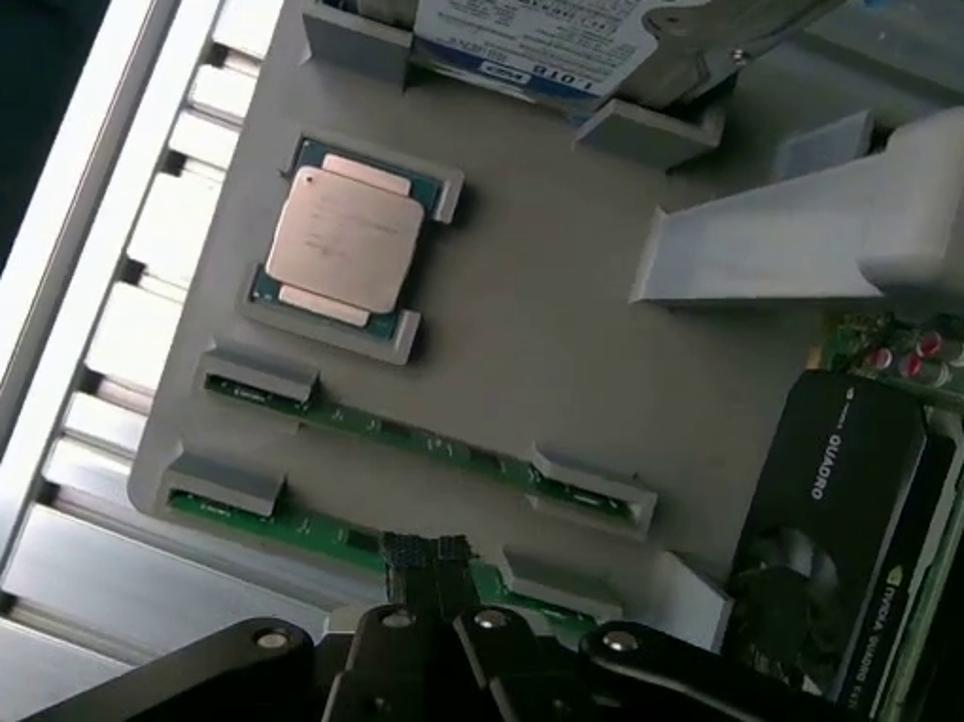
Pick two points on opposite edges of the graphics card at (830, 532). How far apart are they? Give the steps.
Physical size ≈ 5.0 cm
Endpoints: (750, 505), (925, 566)
Apparent size = sqrt((925 - 750)^2 + (566 - 505)^2) = 185 px
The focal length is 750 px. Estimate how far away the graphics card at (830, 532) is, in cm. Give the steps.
Depth = focal length * physical size / apparent size = 750 * 5.0 / 185 = 20.3 cm
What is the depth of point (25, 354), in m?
0.251
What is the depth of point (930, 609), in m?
0.175
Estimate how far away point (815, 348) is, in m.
0.240
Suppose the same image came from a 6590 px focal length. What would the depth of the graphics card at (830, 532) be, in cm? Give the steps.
Depth = focal length * physical size / apparent size = 6590 * 5.0 / 185 = 178.1 cm
